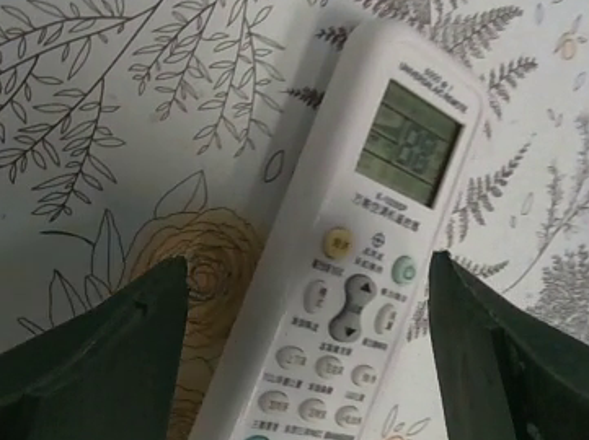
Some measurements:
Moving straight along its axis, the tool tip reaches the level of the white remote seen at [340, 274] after 0.6 centimeters.
